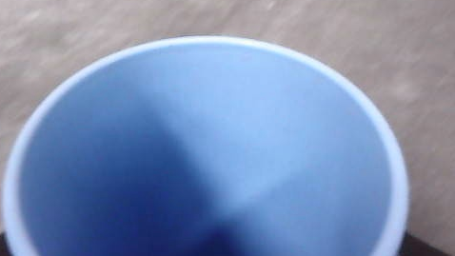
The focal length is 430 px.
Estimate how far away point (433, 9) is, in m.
0.321
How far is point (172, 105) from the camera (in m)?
0.113
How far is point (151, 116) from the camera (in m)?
0.112
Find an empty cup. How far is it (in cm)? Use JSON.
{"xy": [207, 171], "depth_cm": 12.7}
